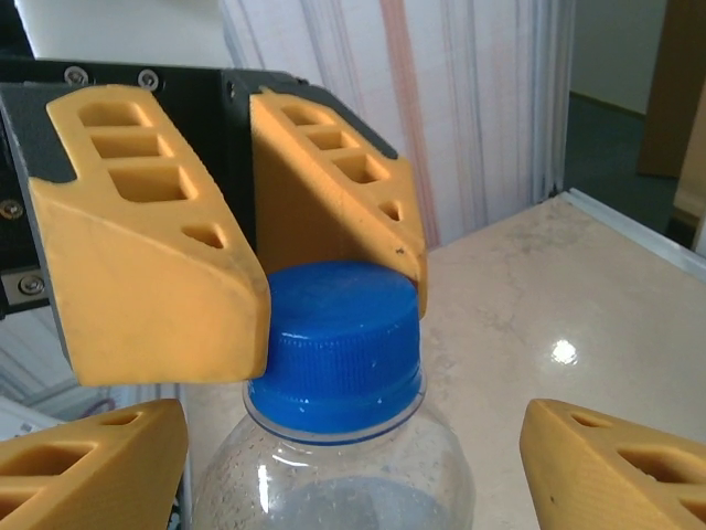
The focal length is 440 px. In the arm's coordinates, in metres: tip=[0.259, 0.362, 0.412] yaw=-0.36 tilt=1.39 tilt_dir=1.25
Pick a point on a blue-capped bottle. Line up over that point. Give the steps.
Blue-capped bottle: pixel (339, 446)
Going straight down, the gripper lands at: (353, 419)
Error right in the picture ≈ 0.002 m
Error up in the picture ≈ -0.017 m
Picture right, in the arm's axes = (cos(yaw), sin(yaw)) = (cos(-0.36), sin(-0.36)) = (0.936, -0.352)
Picture up, in the arm's axes = (-sin(yaw), cos(yaw)) = (0.352, 0.936)
Move = error right × picture right + error up × picture up = 0.002 × (0.936, -0.352) + (-0.017) × (0.352, 0.936) = (-0.004, -0.017) m
Target = tip + move = (0.259, 0.362) + (-0.004, -0.017) = (0.255, 0.345) m
Length of the move = √((-0.004)² + (-0.017)²) = 0.017 m
Lined up to begin with (within 0.02 m)? 0.017 < 0.02, so yes
